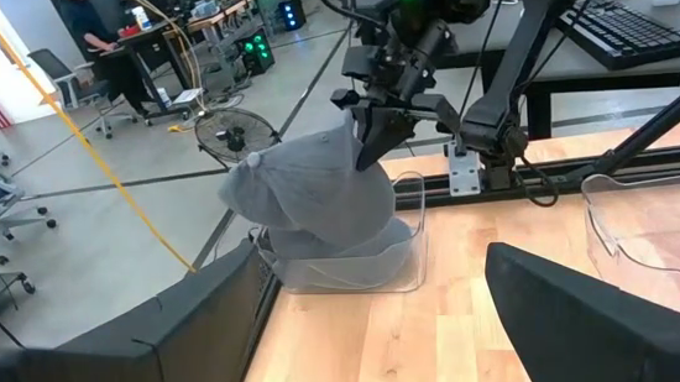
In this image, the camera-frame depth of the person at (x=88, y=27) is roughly 3.8 m.
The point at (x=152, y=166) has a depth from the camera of 3.7 m.
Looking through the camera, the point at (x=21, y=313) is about 2.4 m away.
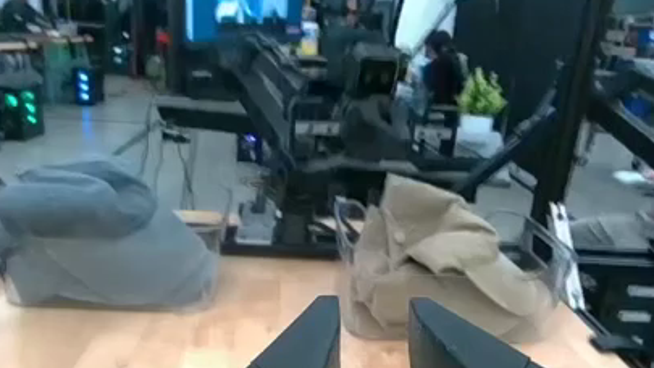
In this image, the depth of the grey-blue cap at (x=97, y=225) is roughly 0.6 m.
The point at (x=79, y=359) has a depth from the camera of 0.5 m.
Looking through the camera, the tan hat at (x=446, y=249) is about 0.6 m away.
